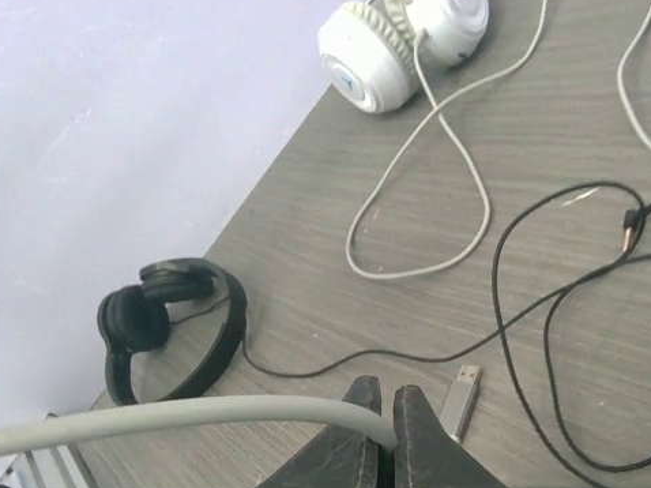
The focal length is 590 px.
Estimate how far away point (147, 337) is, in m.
0.589
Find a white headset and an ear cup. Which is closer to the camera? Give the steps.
White headset: pixel (433, 22), depth: about 49.8 cm
Ear cup: pixel (136, 322), depth: about 58.0 cm
Depths: 49.8 < 58.0
Closer to the camera: white headset
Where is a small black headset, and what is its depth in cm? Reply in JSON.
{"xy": [184, 278], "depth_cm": 56.5}
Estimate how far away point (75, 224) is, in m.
0.652
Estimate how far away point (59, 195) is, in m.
0.635
